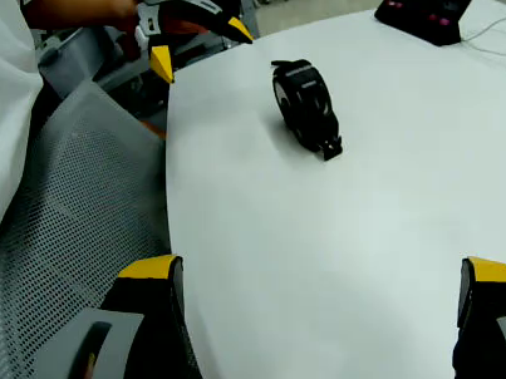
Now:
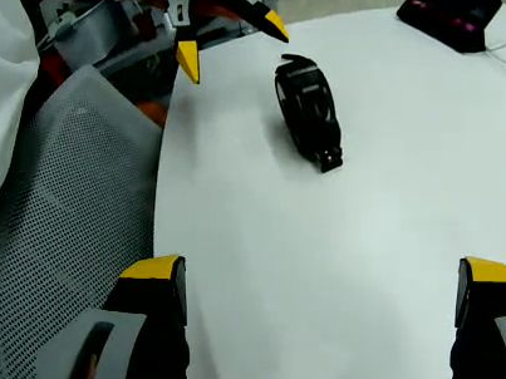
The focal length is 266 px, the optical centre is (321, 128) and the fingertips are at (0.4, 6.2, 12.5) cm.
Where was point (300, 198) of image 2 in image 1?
[302, 191]
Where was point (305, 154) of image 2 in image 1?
[307, 146]
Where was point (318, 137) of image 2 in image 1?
[317, 130]
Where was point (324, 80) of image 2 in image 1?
[320, 77]
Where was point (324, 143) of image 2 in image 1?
[324, 134]
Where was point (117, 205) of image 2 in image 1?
[125, 214]
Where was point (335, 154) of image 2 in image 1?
[335, 143]
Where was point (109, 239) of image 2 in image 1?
[121, 247]
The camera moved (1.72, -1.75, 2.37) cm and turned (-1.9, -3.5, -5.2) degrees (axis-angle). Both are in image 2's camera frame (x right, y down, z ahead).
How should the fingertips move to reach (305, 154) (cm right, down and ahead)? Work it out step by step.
In image 1: (307, 146)
Lens distortion: small
Without the rotation = (307, 146) rotated by (1.9, 3.5, 5.2) degrees = (322, 137)
Shift in x = 322 − 305 = 17 px
Pixels from centre = 322 − 321 = 1 px
Depth = (focal length × move right − pixels from centre × move ahead) / shift = (266 × 1.72 − 1 × 2.37) / 17 = (457.52 − 2.37) / 17 = 455.15 / 17 = 26.8 cm
Right of the camera = (x − centre x) × depth / focal length = (305 − 321) × 26.8 / 266 = -1.6 cm
Down from the camera = (y − centre y) × depth / focal length = (154 − 128) × 26.8 / 266 = 2.6 cm
From the fingertips = (right, down, depth) − fingertips = (-1.6, 2.6, 26.8) − (0.4, 6.2, 12.5) = (-2.0, -3.6, 14.3) cm
Is that point where the fingertips would close? no
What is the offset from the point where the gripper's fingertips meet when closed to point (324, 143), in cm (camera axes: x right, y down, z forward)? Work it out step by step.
In image 1: (324, 134)
Lens distortion: small
Without the rotation = (324, 134) rotated by (1.9, 3.5, 5.2) degrees = (340, 126)
Shift in y = 126 − 143 = -17 px
Pixels from centre = 126 − 128 = -2 px
Depth = (focal length × move down − pixels from centre × move ahead) / shift = (266 × (-1.75) − (-2) × 2.37) / (-17) = (-465.5 − (-4.74)) / (-17) = -460.76 / (-17) = 27.1 cm
Right of the camera = (x − centre x) × depth / focal length = (324 − 321) × 27.1 / 266 = 0.3 cm
Down from the camera = (y − centre y) × depth / focal length = (143 − 128) × 27.1 / 266 = 1.5 cm
From the fingertips = (right, down, depth) − fingertips = (0.3, 1.5, 27.1) − (0.4, 6.2, 12.5) = (-0.1, -4.7, 14.6) cm
Is that point where the fingertips would close? no
